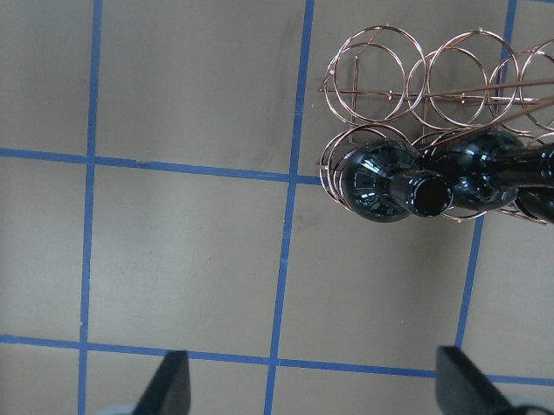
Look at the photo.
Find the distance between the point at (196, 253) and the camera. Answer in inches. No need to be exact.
around 20 inches
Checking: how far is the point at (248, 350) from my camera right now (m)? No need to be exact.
around 0.52 metres
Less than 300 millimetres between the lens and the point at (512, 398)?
no
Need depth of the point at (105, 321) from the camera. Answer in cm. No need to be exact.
around 52 centimetres
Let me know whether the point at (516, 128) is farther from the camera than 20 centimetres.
yes
